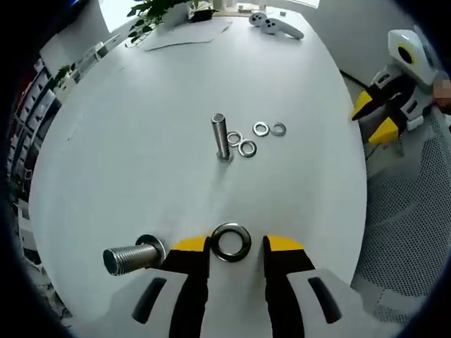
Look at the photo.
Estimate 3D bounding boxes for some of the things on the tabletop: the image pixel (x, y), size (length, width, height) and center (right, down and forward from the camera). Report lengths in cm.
- metal bolt: [224, 153], [1.3, 0.9, 6.2], [-0.3, -2.2, 12.5] cm

